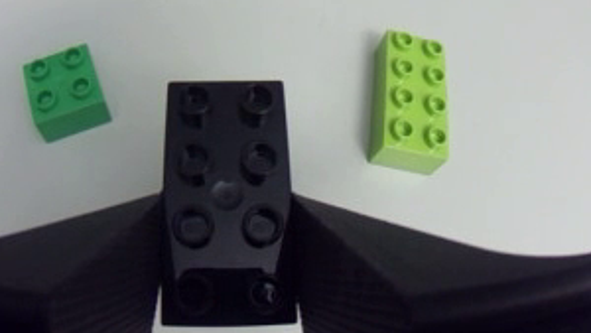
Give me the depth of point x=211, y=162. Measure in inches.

4 in

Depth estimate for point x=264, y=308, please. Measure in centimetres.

10 cm

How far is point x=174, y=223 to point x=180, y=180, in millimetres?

11 mm

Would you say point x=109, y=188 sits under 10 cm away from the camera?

no

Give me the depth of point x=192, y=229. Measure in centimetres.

10 cm

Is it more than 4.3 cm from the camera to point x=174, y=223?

yes

